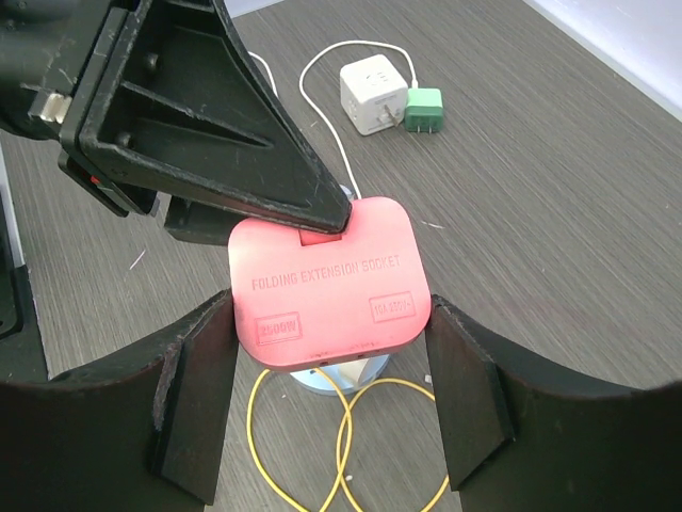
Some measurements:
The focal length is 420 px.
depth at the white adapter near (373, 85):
431mm
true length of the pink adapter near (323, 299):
63mm
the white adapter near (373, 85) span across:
75mm
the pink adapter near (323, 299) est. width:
43mm
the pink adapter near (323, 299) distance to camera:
136mm
